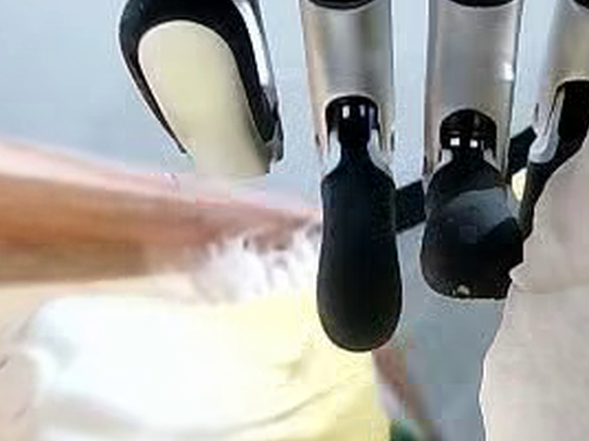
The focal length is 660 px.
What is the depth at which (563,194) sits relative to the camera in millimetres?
76

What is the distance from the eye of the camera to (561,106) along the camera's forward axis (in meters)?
0.137

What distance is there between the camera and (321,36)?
0.421 ft

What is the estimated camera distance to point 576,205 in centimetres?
7.4

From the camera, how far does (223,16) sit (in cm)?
9.7

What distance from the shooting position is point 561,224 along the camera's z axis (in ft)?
0.249

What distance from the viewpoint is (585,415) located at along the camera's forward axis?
2.82 inches

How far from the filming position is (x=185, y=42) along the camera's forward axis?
0.325 feet

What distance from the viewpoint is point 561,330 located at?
0.074m
